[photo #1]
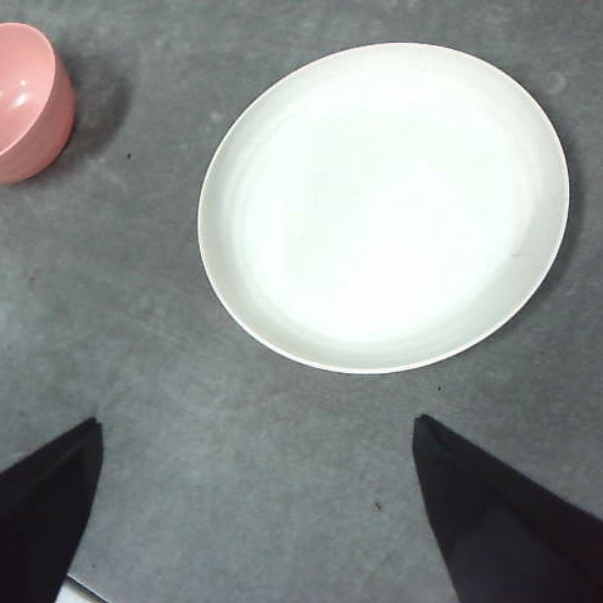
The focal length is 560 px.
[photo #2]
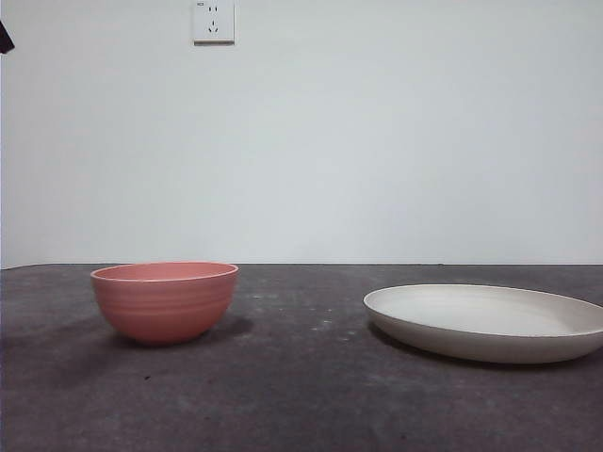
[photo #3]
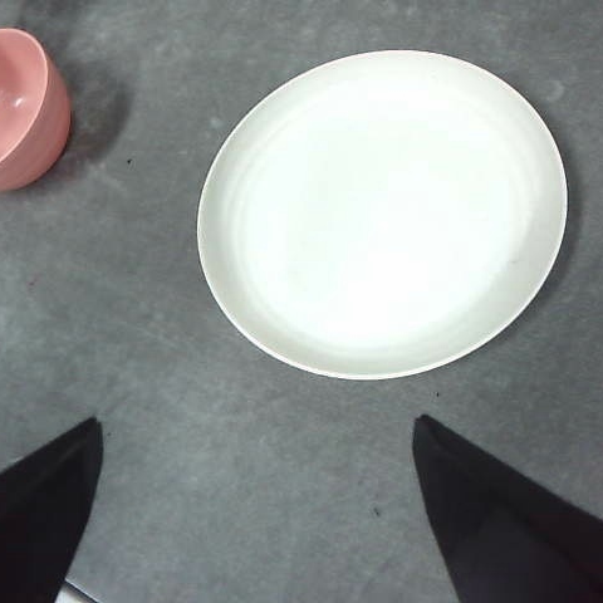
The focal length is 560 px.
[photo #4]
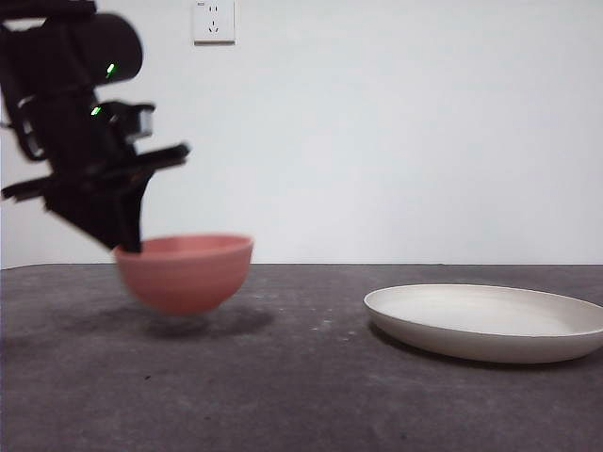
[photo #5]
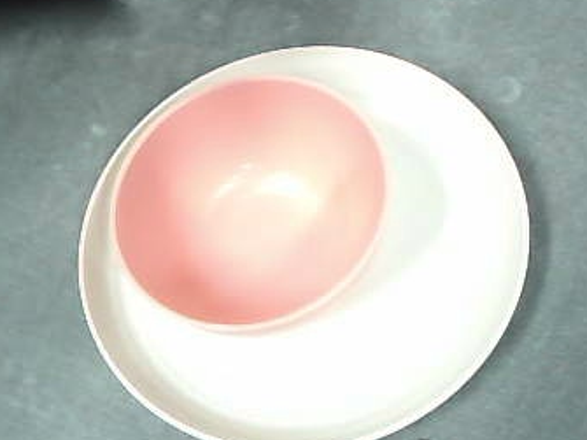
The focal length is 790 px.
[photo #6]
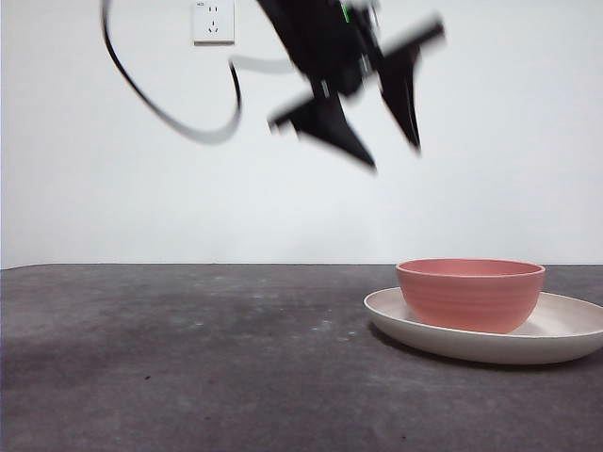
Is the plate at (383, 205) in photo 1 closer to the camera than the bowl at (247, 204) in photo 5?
Yes
